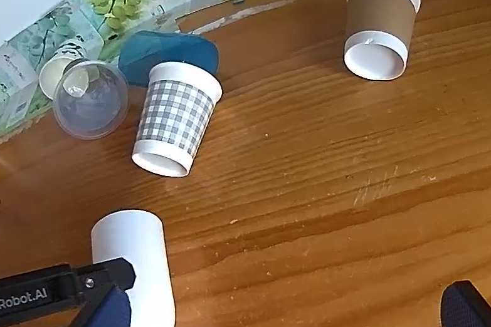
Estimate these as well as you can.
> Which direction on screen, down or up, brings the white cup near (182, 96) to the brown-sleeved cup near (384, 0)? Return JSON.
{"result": "up"}
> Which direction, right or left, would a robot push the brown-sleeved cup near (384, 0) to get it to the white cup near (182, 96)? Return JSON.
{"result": "left"}
